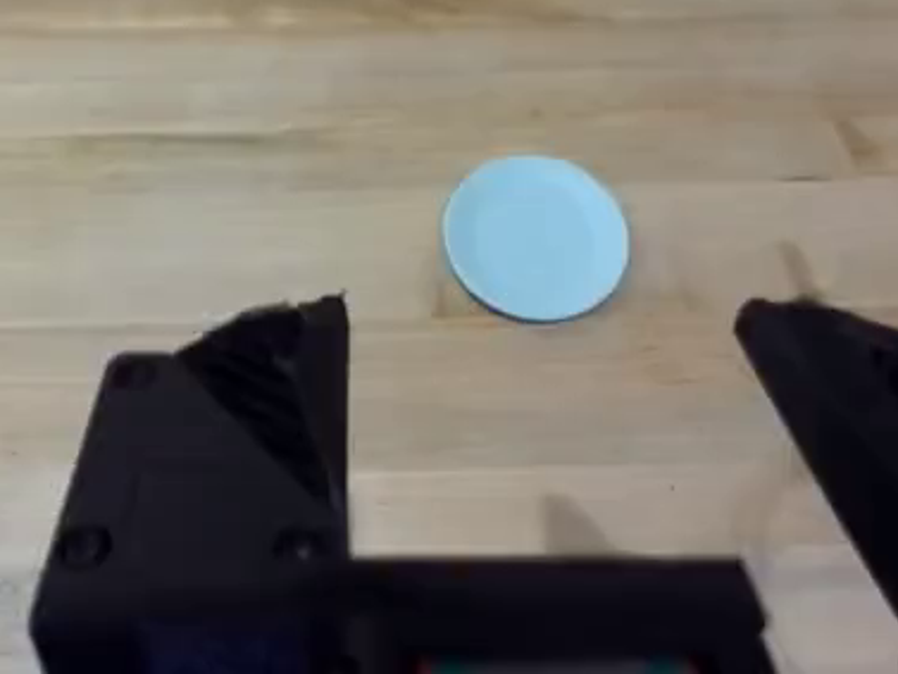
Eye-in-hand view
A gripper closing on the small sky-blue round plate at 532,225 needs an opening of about 11.4 cm.
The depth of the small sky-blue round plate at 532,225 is 54.7 cm.
